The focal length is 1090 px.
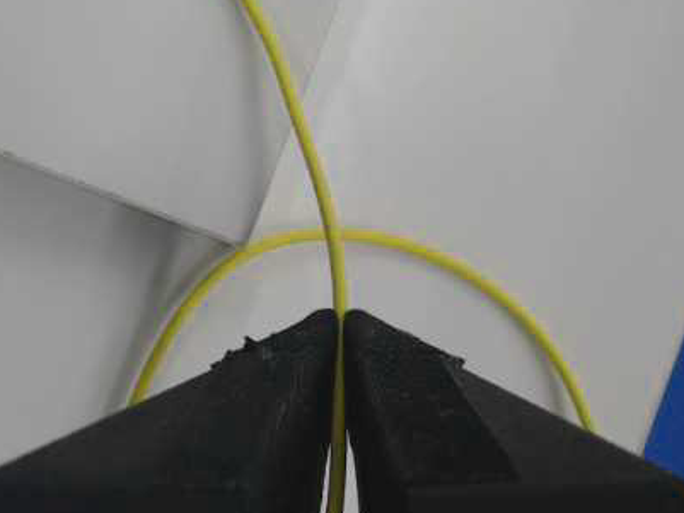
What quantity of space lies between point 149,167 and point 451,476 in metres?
0.114

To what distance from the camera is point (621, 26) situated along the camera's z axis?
218 mm

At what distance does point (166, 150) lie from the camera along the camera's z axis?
18.5 centimetres

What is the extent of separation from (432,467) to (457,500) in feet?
0.035

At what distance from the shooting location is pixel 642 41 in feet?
0.718

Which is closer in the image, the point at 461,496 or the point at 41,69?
the point at 461,496

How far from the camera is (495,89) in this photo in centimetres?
21.4

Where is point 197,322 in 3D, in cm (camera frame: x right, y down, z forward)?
(-2.7, 1.2, 20.1)

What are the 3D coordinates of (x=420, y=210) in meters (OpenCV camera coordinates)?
(0.015, -0.009, 0.211)

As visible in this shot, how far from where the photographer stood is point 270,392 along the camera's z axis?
0.108 metres

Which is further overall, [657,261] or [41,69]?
[657,261]

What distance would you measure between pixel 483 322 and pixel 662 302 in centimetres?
3.7

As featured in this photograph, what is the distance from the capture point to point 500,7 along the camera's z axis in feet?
0.702

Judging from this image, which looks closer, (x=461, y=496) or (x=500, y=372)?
(x=461, y=496)

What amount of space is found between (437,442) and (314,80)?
125mm

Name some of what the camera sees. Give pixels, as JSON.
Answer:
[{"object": "yellow solder", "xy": [295, 103]}]

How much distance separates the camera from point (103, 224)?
199 mm

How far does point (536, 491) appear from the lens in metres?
0.076
